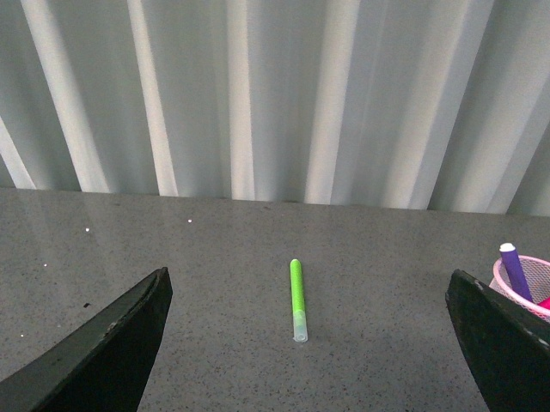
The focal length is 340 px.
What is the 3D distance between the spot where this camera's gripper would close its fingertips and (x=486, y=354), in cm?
4.9

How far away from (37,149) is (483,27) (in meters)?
0.805

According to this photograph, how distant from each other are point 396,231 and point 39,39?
659 mm

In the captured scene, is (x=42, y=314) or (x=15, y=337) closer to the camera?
(x=15, y=337)

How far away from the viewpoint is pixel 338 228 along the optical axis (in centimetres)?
60.8

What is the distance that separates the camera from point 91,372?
6.4 cm

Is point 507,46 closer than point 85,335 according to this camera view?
No

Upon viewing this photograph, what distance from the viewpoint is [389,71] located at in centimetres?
57.2

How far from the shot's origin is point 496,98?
57.2 centimetres

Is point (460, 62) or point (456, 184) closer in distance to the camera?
point (460, 62)

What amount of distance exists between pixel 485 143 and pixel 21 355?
74.8cm

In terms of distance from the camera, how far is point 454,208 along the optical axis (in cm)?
69.9

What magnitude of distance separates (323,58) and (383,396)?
473mm

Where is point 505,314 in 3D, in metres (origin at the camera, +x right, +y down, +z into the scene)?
(0.052, 0.023, 0.077)

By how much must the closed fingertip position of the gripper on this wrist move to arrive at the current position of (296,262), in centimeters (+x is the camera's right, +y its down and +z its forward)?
(2.4, 5.4, 40.3)

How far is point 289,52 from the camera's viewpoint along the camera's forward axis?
556mm

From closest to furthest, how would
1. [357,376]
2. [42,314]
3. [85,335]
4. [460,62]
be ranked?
[85,335]
[357,376]
[42,314]
[460,62]

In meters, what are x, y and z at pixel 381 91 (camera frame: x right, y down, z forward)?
(0.184, -0.207, 0.591)

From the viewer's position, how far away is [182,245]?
545 millimetres

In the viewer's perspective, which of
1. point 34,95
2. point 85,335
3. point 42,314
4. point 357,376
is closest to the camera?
point 85,335

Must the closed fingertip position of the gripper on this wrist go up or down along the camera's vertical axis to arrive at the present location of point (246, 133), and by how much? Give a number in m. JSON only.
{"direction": "up", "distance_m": 0.156}

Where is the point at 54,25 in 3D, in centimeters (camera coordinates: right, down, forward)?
(-33.5, -28.3, 51.7)

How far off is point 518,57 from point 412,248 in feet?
1.117

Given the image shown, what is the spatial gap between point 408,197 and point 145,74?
20.21 inches

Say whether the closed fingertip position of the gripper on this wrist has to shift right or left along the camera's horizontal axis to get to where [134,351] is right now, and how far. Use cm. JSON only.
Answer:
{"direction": "left", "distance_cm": 4.1}

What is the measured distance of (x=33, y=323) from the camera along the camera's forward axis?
1.324 feet

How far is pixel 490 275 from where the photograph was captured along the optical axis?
0.512 m
